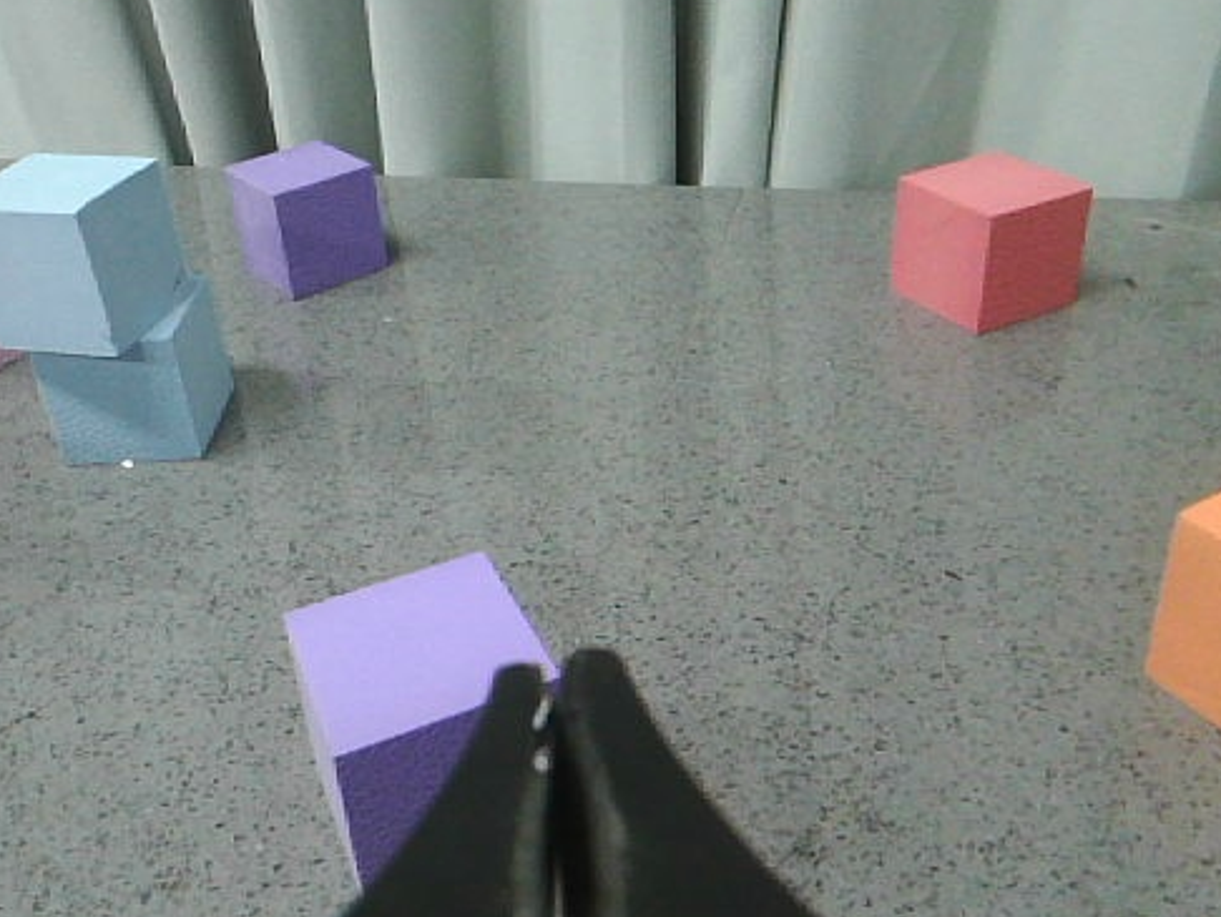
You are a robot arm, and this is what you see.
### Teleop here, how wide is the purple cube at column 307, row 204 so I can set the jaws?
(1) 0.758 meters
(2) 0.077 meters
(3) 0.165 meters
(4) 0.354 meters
2

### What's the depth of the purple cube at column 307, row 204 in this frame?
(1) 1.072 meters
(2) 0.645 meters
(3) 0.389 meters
2

